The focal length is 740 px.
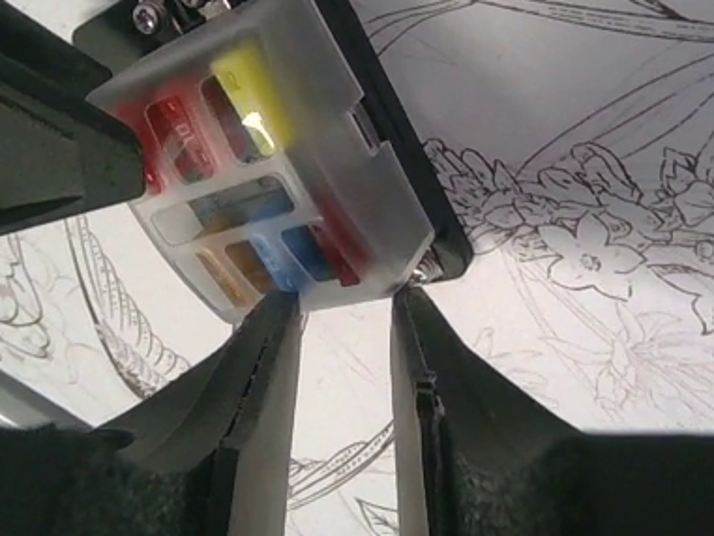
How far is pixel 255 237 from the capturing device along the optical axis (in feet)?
0.472

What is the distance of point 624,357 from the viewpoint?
0.164 m

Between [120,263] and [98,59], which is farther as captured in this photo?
[120,263]

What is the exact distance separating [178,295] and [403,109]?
101 millimetres

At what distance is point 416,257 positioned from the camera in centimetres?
14.7

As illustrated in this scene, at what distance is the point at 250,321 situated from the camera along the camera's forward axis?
0.118 meters

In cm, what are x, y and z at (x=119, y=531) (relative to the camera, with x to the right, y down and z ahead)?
(-1.4, 1.6, 4.5)

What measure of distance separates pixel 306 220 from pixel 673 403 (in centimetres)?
9.4

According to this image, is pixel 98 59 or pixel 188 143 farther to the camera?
pixel 98 59

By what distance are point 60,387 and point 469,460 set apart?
252mm

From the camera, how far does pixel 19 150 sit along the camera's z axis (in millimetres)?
121

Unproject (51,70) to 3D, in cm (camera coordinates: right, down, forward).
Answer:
(-6.1, -3.9, 14.3)

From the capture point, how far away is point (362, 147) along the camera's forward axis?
0.454 feet

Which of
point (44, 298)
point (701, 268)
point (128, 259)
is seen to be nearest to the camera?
point (701, 268)

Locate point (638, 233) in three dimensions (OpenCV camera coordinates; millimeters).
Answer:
(55, -7, 145)

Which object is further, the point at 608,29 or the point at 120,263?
the point at 120,263

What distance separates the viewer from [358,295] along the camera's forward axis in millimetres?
143

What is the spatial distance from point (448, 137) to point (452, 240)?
2.3 centimetres

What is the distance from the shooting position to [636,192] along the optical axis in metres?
0.140

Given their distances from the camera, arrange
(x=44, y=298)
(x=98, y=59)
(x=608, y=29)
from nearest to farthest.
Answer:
(x=608, y=29)
(x=98, y=59)
(x=44, y=298)

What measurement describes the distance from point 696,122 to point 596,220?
28 millimetres

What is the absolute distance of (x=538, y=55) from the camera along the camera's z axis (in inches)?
5.19

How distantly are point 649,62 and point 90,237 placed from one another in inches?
6.44
